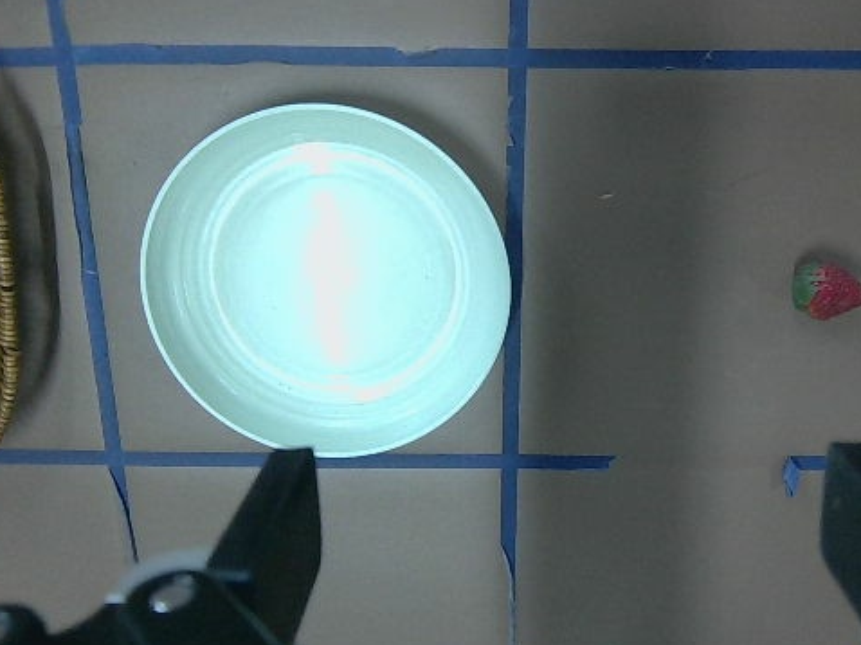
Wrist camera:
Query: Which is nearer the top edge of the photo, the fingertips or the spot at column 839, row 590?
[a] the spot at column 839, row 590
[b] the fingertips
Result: b
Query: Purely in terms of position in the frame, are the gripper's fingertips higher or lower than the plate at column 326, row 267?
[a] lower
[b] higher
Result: a
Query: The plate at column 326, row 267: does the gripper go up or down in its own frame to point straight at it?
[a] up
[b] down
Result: b
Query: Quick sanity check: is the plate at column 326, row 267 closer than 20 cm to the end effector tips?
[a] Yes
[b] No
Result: b
